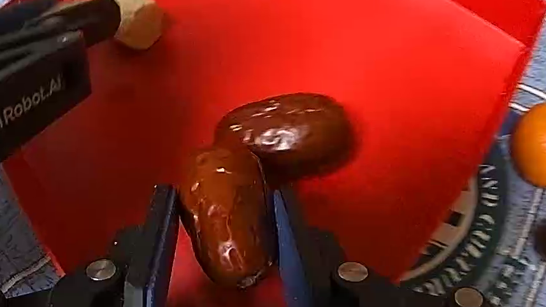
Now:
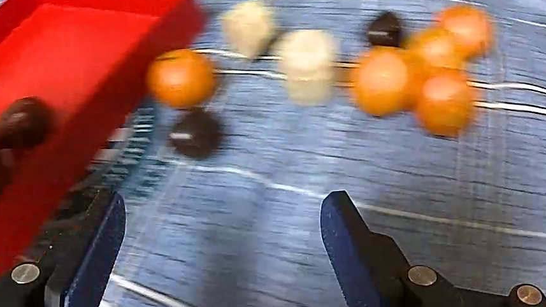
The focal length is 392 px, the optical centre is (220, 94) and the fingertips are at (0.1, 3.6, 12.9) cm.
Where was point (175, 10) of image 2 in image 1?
[537, 31]
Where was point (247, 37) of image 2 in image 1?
out of view
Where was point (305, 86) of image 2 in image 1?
out of view
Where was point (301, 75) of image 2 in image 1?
out of view
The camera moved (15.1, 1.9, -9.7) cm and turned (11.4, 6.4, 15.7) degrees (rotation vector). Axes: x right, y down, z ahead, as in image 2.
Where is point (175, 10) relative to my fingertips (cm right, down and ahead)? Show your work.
Match in image 1: (537, 31)
Lens distortion: too large to triangulate
Depth ≈ 25.5 cm
Right of the camera ≈ -3.0 cm
Down from the camera ≈ -5.6 cm
From the fingertips = (right, down, depth) - fingertips = (-3.0, -5.6, 25.5) - (0.1, 3.6, 12.9) = (-3.1, -9.2, 12.6) cm
Between the fingers? no
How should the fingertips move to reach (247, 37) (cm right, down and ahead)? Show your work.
Match in image 1: out of view, so can't triangulate
Depth ≈ 23.1 cm
Right of the camera = (x - centre x) · depth / focal length = (247 - 220) · 23.1 / 392 = 1.6 cm
Down from the camera = (y - centre y) · depth / focal length = (37 - 94) · 23.1 / 392 = -3.4 cm
From the fingertips = (right, down, depth) - fingertips = (1.6, -3.4, 23.1) - (0.1, 3.6, 12.9) = (1.5, -7.0, 10.2) cm
Between the fingers? no
